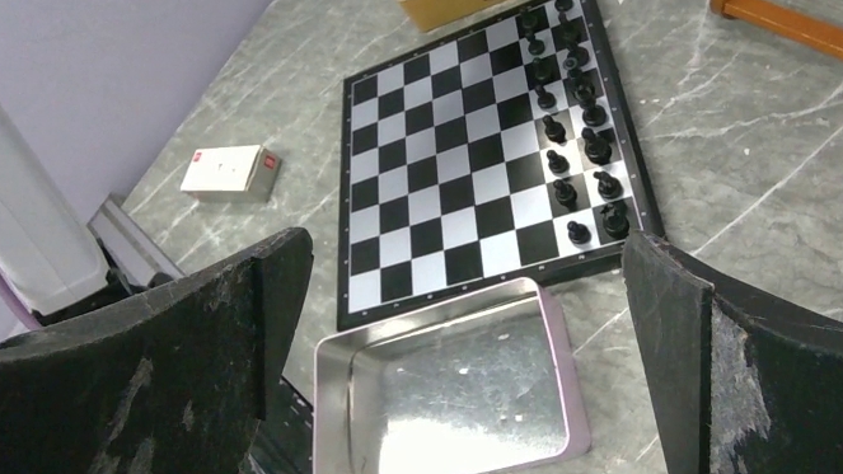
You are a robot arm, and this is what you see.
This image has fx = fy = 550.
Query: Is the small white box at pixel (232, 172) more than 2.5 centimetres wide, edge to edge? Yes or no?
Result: Yes
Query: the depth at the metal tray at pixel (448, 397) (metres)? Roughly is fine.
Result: 0.42 metres, roughly.
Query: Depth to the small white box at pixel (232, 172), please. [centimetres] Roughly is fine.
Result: Estimated at 60 centimetres.
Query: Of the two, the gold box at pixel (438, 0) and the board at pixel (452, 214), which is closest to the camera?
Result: The closer one is the board.
